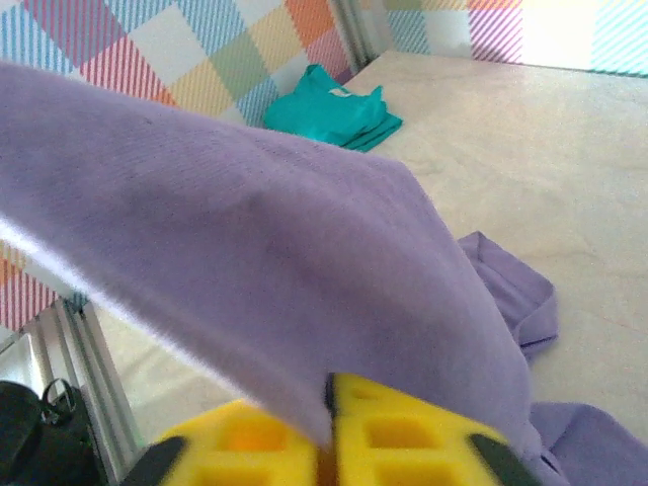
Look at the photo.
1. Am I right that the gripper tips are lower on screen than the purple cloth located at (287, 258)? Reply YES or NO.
YES.
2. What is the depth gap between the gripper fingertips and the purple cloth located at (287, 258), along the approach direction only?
0.8 centimetres from the fingertips.
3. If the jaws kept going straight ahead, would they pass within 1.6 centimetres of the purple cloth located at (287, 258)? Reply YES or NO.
NO
